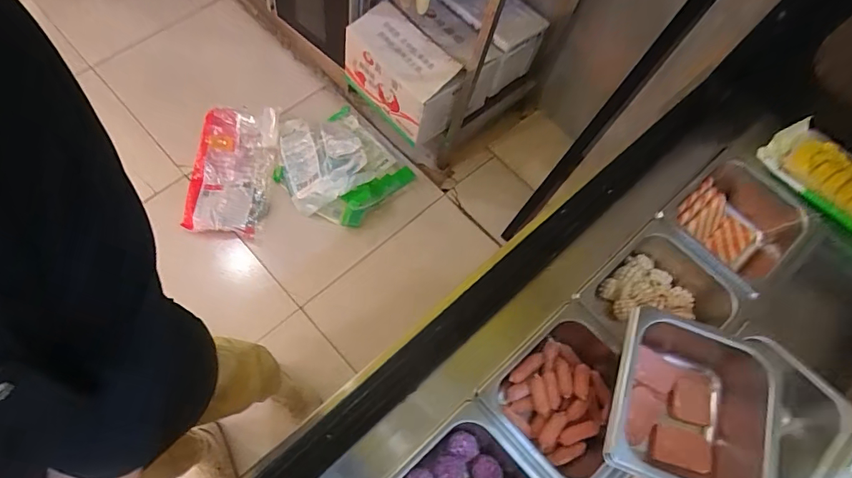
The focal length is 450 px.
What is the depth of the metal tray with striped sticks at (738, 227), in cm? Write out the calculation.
Edge pixels: (694, 182), (785, 258)
Physical size ≈ 16.6 cm
Size in pixels = √((785 - 694)² + (258 - 182)²) = 119 px
Distance from the camera = focal length · physical size / size in pixels = 450 · 16.6 / 119 = 62.8 cm
